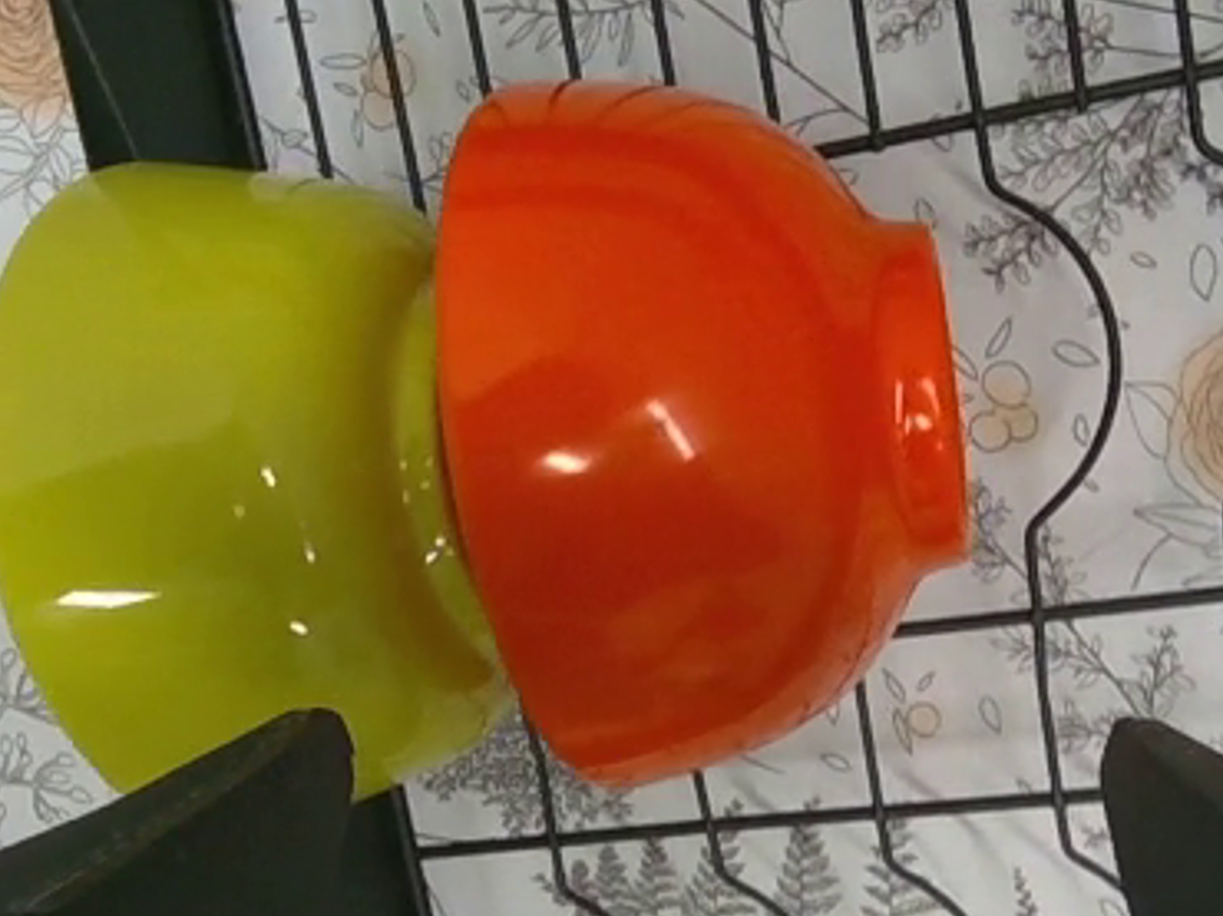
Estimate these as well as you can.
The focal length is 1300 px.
Would you say the orange bowl at (699, 398) is wider than 33 mm? Answer yes or no.
yes
Need depth of the orange bowl at (699, 398) from the camera. A rough figure will do.
In camera coordinates, the orange bowl at (699, 398) has a depth of 163 mm.
